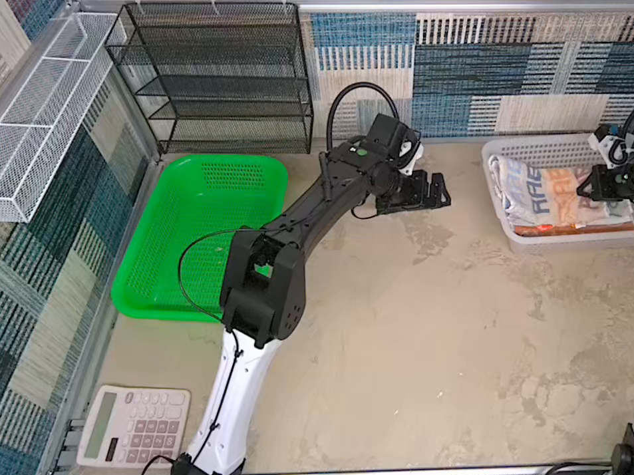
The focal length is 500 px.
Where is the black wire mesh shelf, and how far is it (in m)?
(255, 95), 1.156 m
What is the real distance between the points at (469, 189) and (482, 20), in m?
0.36
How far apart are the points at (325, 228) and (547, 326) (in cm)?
49.7
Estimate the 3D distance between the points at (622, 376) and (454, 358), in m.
0.29
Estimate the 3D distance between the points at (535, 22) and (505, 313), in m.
0.59
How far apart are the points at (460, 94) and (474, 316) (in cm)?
51.5
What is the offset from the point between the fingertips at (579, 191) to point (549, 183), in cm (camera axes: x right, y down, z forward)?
-5.7, -1.7, 1.1
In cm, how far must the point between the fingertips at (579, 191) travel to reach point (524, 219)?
14.4
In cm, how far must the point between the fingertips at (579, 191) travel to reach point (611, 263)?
15.7
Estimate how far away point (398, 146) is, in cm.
83.2
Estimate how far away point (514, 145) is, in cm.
108.3
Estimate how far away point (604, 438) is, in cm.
80.9
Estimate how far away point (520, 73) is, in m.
1.14
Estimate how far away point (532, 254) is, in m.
1.03
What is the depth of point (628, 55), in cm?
109.5
